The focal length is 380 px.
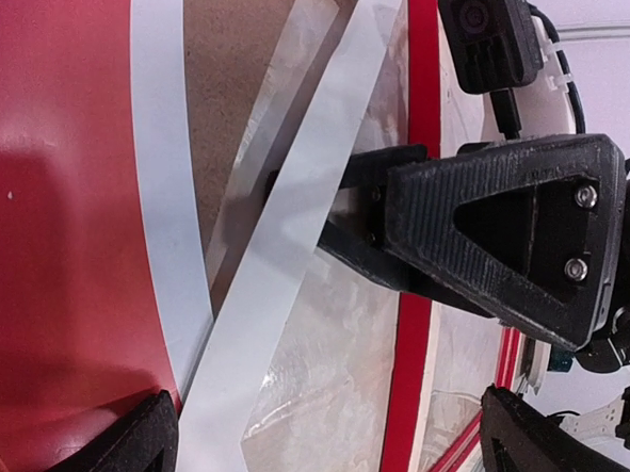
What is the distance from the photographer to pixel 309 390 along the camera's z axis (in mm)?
156

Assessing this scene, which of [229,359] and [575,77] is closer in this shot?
[229,359]

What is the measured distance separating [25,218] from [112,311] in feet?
0.112

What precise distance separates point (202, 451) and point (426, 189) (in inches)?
4.39

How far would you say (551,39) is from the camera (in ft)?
0.406

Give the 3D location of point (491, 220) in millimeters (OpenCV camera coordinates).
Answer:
(52, -5, 102)

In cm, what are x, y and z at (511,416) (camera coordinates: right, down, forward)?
(4.7, 4.3, 7.5)

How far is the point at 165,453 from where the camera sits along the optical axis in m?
0.086

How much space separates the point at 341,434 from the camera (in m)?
0.177

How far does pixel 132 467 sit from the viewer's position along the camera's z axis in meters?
0.069

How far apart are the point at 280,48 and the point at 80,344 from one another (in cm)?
12.1

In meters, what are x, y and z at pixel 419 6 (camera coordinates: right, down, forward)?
(0.065, -0.143, 0.199)

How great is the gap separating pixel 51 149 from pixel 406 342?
0.631 feet

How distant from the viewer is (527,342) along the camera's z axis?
630 mm

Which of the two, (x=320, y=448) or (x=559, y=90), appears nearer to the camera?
(x=559, y=90)

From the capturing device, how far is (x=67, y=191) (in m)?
0.080

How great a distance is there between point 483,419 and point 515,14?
14.5 centimetres

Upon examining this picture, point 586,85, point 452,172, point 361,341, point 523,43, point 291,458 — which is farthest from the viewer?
point 586,85

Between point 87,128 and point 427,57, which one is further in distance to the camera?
point 427,57

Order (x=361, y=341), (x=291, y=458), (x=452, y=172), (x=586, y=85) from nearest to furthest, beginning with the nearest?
(x=452, y=172)
(x=291, y=458)
(x=361, y=341)
(x=586, y=85)

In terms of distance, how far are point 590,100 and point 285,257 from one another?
79.2 cm

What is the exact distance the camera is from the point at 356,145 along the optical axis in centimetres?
16.9

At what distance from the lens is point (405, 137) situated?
20.4 cm
